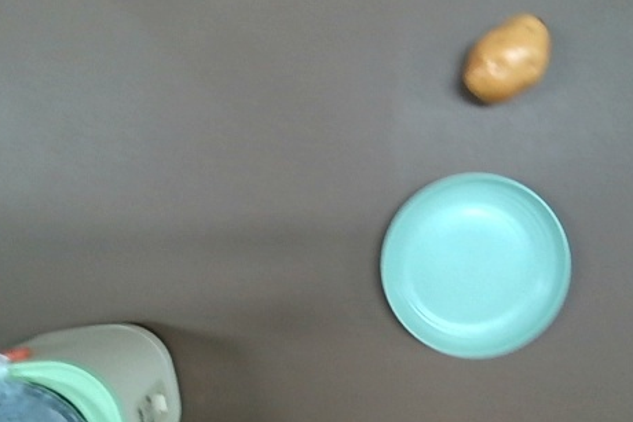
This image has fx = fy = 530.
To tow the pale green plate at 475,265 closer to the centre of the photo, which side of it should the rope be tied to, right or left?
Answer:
left
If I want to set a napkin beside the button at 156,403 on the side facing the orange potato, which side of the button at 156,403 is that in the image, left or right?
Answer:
right
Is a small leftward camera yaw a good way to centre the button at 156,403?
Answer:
yes
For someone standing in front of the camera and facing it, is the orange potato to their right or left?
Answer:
left
